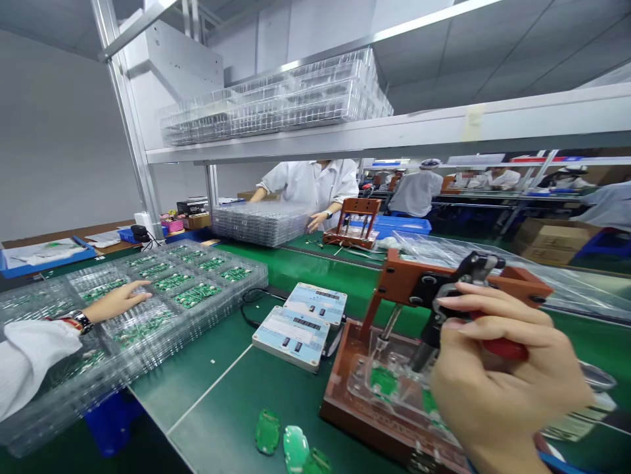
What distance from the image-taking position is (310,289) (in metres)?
0.556

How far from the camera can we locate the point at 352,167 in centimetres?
126.4

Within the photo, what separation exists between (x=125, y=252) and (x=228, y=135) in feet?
2.523

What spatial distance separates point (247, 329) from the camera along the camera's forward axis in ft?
1.407

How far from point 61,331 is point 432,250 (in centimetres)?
117.2

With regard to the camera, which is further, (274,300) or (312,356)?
(274,300)

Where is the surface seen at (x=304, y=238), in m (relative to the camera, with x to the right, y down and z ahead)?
(-0.065, 0.008, 1.077)

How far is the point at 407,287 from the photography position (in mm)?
309

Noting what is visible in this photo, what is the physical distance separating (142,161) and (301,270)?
1240mm

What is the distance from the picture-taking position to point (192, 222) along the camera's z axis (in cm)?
100.1

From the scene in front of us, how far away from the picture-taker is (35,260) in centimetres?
45.0

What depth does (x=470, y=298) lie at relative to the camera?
8.05 inches

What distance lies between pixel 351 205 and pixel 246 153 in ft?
2.019

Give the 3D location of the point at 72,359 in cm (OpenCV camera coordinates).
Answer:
(-36.5, 25.9, 20.9)

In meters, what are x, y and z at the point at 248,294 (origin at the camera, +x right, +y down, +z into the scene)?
(-0.164, 0.193, 0.494)

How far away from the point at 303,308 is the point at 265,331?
115 millimetres

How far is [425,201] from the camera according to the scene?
4134 mm

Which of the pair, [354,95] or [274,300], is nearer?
[354,95]

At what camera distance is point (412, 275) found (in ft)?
0.991

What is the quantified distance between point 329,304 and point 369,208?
633mm
